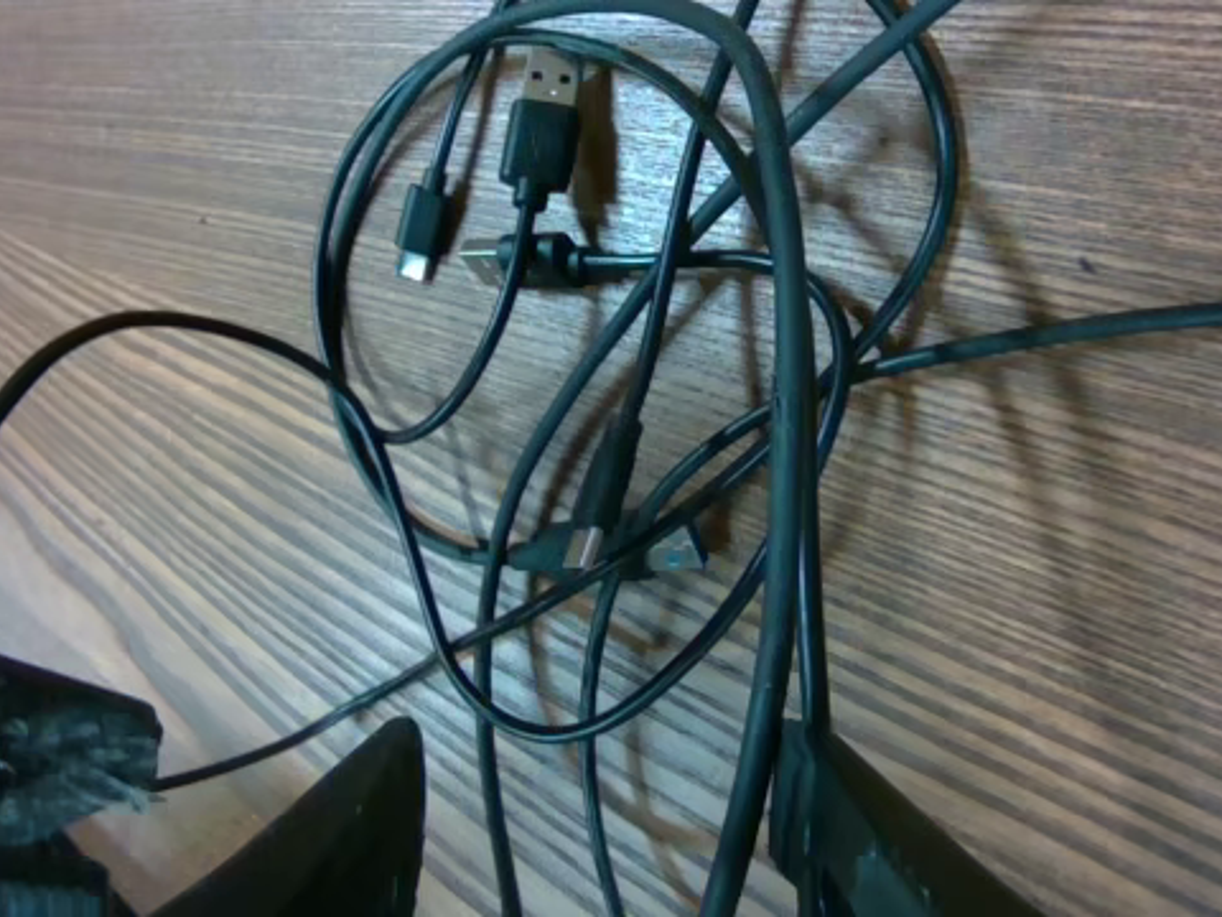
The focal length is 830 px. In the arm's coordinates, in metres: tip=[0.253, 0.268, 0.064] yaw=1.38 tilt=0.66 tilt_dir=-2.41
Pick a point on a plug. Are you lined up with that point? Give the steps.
Plug: at (543, 131)
Spot straight below the gripper: (818, 622)
Gap right in the picture: about -0.054 m
Gap up in the picture: about 0.097 m
Picture right, in the arm's axes = (cos(yaw), sin(yaw)) = (cos(1.38), sin(1.38)) = (0.190, 0.982)
Picture up, in the arm's axes = (-sin(yaw), cos(yaw)) = (-0.982, 0.190)
Move = gap right * picture right + gap up * picture up = -0.054 * (0.190, 0.982) + 0.097 * (-0.982, 0.190) = (-0.106, -0.035) m
Goal = tip + move = (0.253, 0.268) + (-0.106, -0.035) = (0.147, 0.233) m
Distance to move = sqrt((-0.106)^2 + (-0.035)^2) = 0.112 m
Lined up (within 0.02 m)? 0.112 >= 0.02, so no
